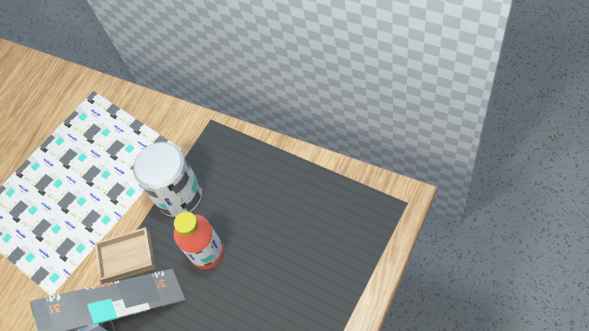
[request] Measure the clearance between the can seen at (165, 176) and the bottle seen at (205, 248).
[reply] 4.4 cm.
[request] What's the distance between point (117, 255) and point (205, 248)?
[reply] 16.8 cm.
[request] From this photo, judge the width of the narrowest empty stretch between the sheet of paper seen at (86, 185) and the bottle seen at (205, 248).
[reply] 12.4 cm.
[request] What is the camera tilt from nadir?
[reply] 28°.
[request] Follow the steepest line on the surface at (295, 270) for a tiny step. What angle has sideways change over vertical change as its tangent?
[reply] 90°.
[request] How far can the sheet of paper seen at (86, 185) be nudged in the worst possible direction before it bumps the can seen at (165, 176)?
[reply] 1.7 cm.
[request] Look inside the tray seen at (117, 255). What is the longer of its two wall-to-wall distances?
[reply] 7.3 cm.
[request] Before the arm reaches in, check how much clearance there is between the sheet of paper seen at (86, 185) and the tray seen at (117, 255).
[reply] 0.6 cm.
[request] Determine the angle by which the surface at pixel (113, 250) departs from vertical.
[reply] 90°.
